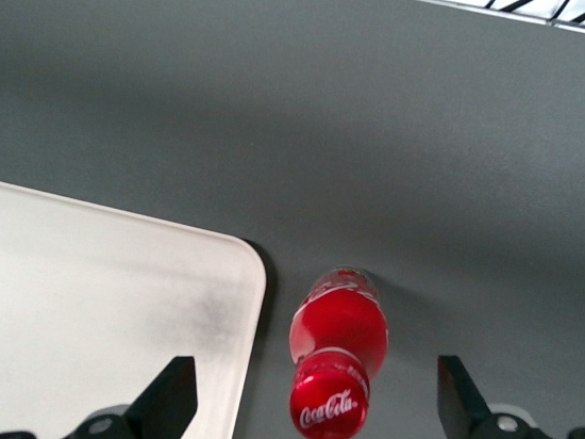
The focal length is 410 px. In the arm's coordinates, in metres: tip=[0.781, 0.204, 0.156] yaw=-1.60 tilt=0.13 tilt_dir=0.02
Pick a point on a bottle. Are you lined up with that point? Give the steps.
Bottle: pixel (338, 328)
Going straight down, the gripper lands at: (312, 364)
Error right in the picture ~ 0.011 m
Error up in the picture ~ 0.008 m
Picture right, in the arm's axes = (cos(yaw), sin(yaw)) = (cos(-1.60), sin(-1.60)) = (-0.029, -1.000)
Picture up, in the arm's axes = (-sin(yaw), cos(yaw)) = (1.000, -0.029)
Move = error right * picture right + error up * picture up = 0.011 * (-0.029, -1.000) + 0.008 * (1.000, -0.029) = (0.008, -0.011) m
Goal = tip + move = (0.781, 0.204) + (0.008, -0.011) = (0.789, 0.193) m
Length of the move = sqrt(0.008**2 + (-0.011)**2) = 0.014 m
Lined up (within 0.02 m)? 0.014 < 0.02, so yes
